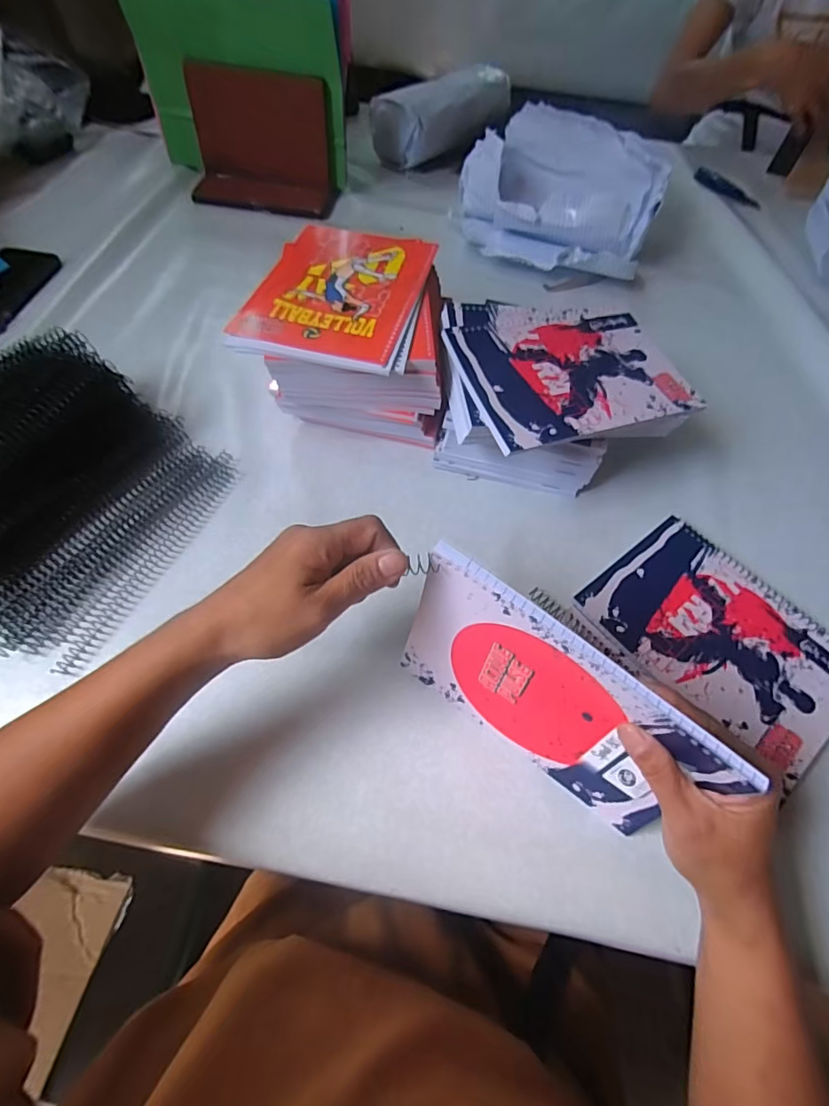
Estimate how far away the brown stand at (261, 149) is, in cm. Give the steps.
Endpoints: (260, 70), (260, 211)
Real size ≈ 19.8 cm
Apparent size = 211 − 70 = 141 px
Focal length ≈ 500 px
Distance from the camera = focal length × real size / apparent size = 500 × 19.8 / 141 = 70.2 cm
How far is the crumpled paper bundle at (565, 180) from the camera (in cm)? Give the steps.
Endpoints: (463, 165), (654, 218)
Real size ≈ 27.8 cm
Apparent size = √((654 − 463)² + (218 − 165)²) = 198 px
Distance from the camera = focal length × real size / apparent size = 500 × 27.8 / 198 = 70.2 cm
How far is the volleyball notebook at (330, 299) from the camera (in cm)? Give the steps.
Endpoints: (226, 336), (436, 246)
Real size ≈ 21.3 cm
Apparent size = √((436 − 226)² + (336 − 246)²) = 228 px
Distance from the camera = focal length × real size / apparent size = 500 × 21.3 / 228 = 46.7 cm
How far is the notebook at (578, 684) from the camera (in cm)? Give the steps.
Endpoints: (427, 554), (749, 796)
Real size ≈ 25.5 cm
Apparent size = √((749 − 427)² + (796 − 554)²) = 403 px
Distance from the camera = focal length × real size / apparent size = 500 × 25.5 / 403 = 31.6 cm
